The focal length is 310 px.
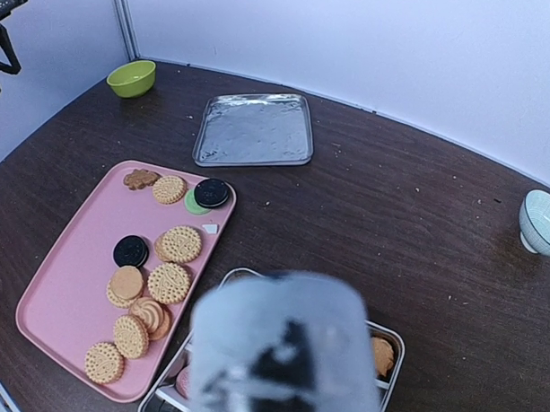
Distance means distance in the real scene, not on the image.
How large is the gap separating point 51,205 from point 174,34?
1.688 ft

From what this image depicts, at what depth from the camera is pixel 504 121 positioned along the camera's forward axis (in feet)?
1.431

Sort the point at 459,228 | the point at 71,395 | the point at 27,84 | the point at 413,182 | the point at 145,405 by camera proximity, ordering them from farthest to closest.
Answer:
the point at 27,84 → the point at 413,182 → the point at 459,228 → the point at 71,395 → the point at 145,405

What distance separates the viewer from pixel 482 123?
46.6 centimetres

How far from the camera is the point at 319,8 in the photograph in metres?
0.471

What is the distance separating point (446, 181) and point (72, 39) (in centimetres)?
88.6

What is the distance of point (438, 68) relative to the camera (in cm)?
44.3

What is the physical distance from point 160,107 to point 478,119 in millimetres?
621

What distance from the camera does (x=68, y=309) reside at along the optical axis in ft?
0.988

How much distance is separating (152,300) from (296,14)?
536 millimetres

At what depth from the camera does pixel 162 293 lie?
30.4cm

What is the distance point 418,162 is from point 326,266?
252mm

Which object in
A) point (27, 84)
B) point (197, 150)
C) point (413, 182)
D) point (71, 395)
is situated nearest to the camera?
point (71, 395)

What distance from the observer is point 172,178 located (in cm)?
41.9

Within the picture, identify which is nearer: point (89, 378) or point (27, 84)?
point (89, 378)

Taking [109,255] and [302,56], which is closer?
[109,255]

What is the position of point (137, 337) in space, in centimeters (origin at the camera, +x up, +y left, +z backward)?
(-13.1, 13.7, -26.4)

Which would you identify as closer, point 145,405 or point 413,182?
point 145,405

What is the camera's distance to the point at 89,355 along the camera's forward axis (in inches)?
10.25

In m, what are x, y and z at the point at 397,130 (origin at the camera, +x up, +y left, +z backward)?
(0.137, -0.223, -0.512)

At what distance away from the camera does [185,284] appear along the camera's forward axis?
0.313 metres

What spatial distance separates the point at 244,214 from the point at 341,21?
0.387 m

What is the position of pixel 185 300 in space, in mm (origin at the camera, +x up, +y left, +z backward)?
(-101, 96, -307)
